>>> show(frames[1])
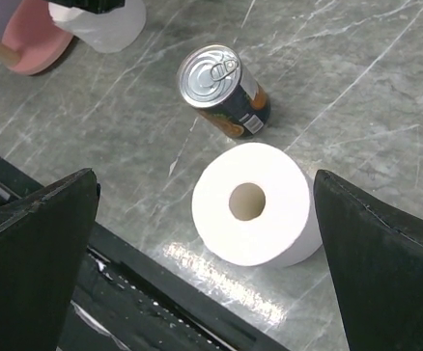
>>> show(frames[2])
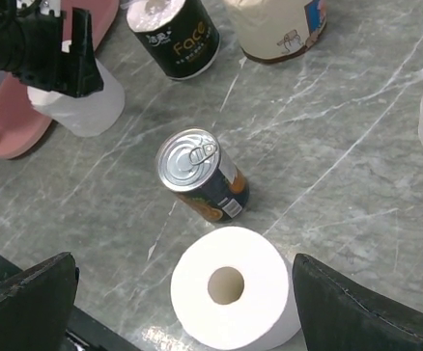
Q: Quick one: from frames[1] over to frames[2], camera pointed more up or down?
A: Up.
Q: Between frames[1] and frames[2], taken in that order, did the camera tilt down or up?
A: Up.
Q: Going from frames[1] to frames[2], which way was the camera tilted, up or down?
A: Up.
